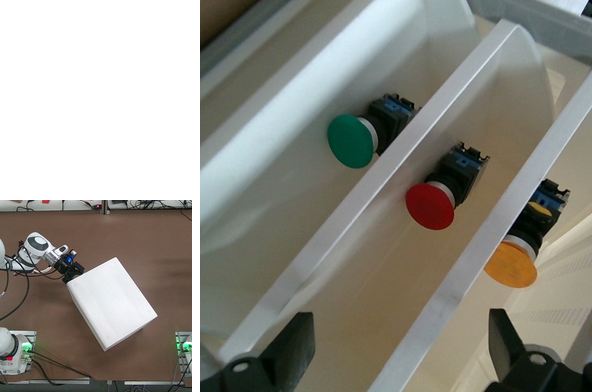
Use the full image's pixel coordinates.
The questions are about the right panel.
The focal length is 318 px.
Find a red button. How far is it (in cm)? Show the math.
Pixel: (430, 206)
Opposite edges: (413, 185), (447, 227)
Apparent size = √((447 − 413)² + (227 − 185)²) = 54 px
Physical size ≈ 4.0 cm
Distance = focal length × physical size / apparent size = 318 × 4.0 / 54 = 23.6 cm
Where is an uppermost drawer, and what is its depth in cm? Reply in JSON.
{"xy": [576, 278], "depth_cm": 21.1}
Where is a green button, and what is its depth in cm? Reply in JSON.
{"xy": [353, 140], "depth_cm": 21.4}
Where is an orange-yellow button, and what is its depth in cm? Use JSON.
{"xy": [512, 261], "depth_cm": 20.4}
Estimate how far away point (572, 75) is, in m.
0.207
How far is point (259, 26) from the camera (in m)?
0.214
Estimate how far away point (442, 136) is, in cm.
20.5
